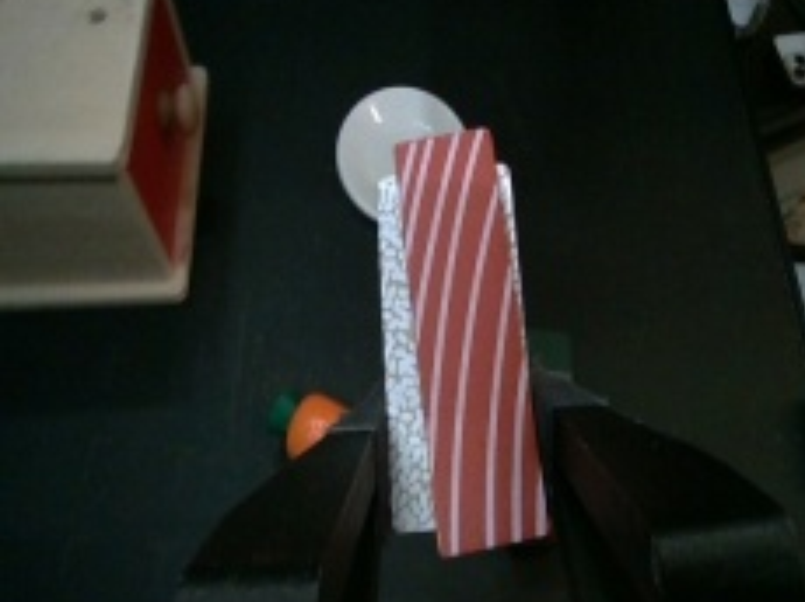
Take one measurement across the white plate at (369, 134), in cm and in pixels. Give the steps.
Real span ≈ 9.1 cm
Edge pixels: (344, 180), (428, 96)
Apparent span = √((428 − 344)² + (180 − 96)²) = 119 px
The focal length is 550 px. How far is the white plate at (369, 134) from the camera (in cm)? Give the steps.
Distance from the camera = focal length × real span ÷ apparent span = 550 × 9.1 ÷ 119 = 42.1 cm
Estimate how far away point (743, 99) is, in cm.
49.5
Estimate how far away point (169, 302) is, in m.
0.362
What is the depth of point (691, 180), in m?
0.454
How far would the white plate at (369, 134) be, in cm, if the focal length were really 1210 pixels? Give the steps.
Distance from the camera = focal length × real span ÷ apparent span = 1210 × 9.1 ÷ 119 = 92.5 cm
